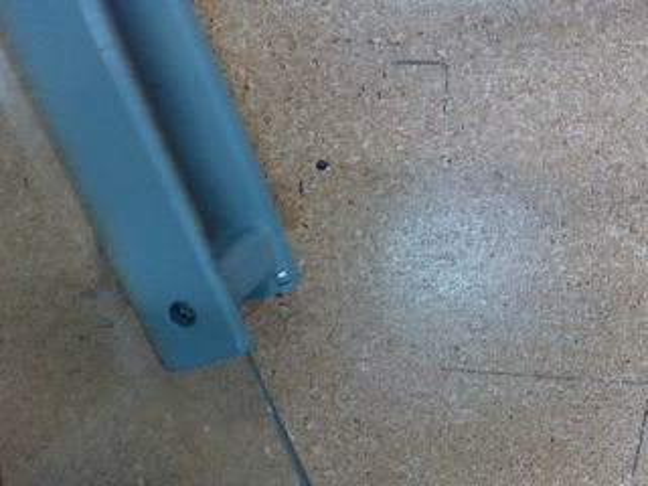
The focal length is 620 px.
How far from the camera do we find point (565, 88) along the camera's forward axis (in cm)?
19.4

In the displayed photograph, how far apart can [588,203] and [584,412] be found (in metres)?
0.08

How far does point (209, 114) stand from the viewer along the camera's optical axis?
18.7cm

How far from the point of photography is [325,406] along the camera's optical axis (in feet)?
0.76

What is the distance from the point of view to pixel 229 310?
17.6 cm

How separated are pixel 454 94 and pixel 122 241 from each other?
0.362 feet

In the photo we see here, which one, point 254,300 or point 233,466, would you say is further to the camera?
point 233,466

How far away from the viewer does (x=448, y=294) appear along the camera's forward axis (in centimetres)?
21.6

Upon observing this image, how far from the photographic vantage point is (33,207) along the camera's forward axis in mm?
218

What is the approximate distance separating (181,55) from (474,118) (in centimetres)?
9.3

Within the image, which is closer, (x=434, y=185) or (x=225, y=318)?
(x=225, y=318)

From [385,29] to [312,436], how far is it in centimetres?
14.8

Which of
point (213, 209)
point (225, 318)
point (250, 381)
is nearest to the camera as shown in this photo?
point (225, 318)

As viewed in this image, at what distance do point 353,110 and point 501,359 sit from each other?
102 millimetres

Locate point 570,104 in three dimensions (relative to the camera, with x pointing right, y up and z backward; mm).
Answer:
(74, 43, -196)

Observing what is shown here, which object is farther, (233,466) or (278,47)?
(233,466)

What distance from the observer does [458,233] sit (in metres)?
0.21

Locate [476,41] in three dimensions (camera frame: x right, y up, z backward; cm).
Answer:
(4.4, 6.2, -19.3)

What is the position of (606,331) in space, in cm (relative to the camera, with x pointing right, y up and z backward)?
(9.4, -3.1, -21.6)

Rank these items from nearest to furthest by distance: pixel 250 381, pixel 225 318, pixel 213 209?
pixel 225 318 < pixel 213 209 < pixel 250 381

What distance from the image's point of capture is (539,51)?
0.19 meters

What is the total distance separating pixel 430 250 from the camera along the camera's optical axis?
212 mm

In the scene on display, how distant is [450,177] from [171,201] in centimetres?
9.1
